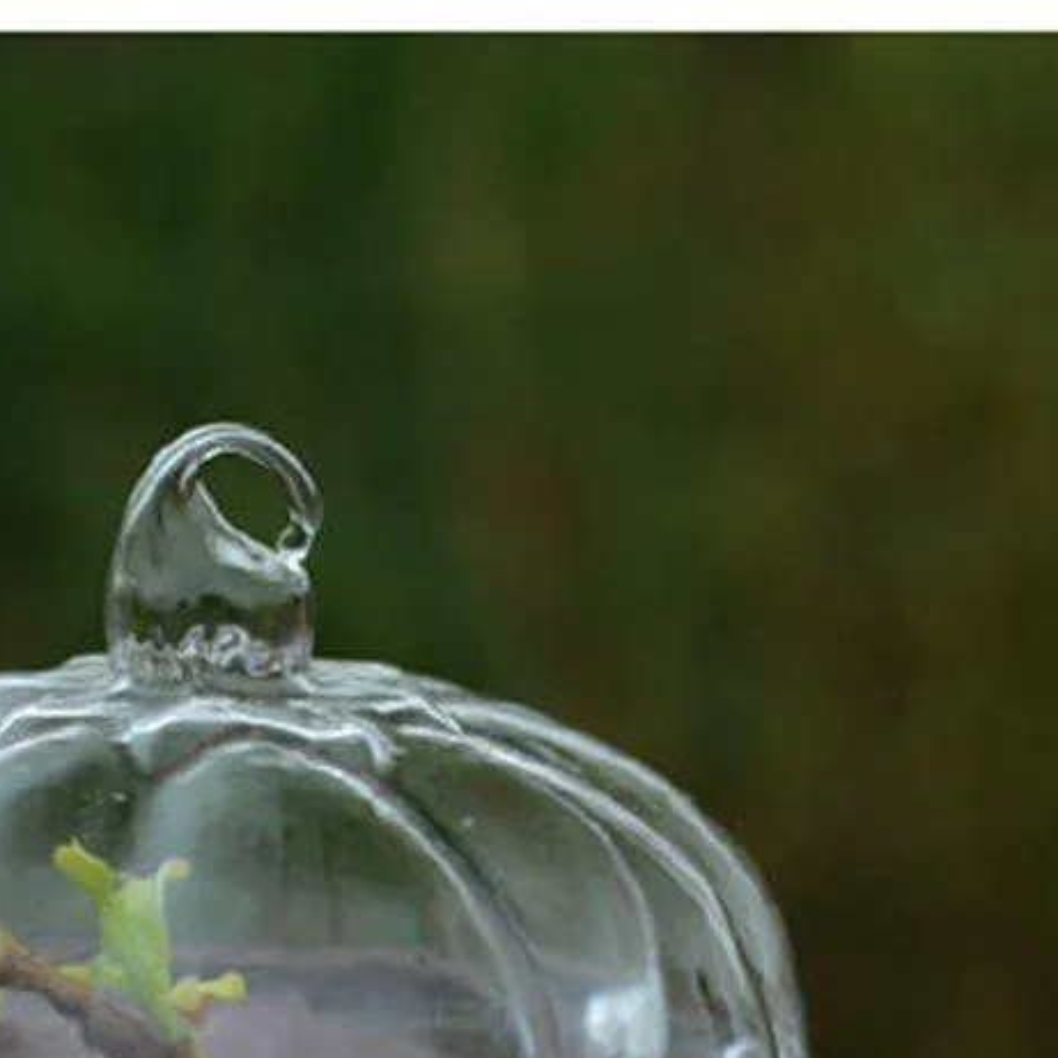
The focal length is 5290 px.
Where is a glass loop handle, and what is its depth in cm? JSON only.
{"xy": [212, 570], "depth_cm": 47.1}
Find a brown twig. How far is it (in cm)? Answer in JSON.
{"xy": [131, 1036], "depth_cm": 43.5}
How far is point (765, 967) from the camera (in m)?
0.479
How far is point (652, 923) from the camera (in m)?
0.466
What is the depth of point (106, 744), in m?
0.459
